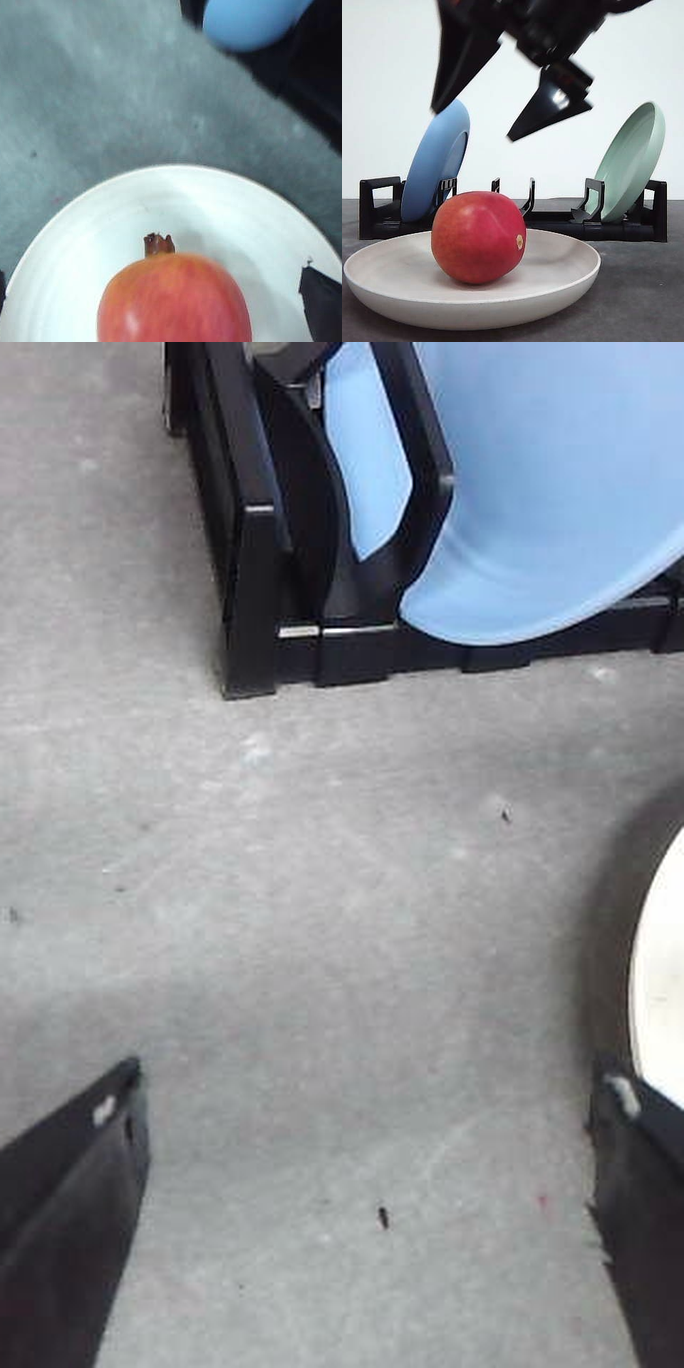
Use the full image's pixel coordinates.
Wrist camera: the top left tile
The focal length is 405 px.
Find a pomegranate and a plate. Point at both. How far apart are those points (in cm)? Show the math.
Pomegranate: at (173, 330), depth ≈ 16.7 cm
Plate: at (83, 231), depth ≈ 25.7 cm
Gap in the image plane ≈ 6.1 cm
Depth gap = 25.7 - 16.7 = 9.0 cm
Distance = √(gap in the image plane² + depth gap²) = √(6.1² + 9.0²) = 10.9 cm
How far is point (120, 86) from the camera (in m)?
0.30
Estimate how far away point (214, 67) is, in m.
0.29
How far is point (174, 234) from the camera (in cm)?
26.2
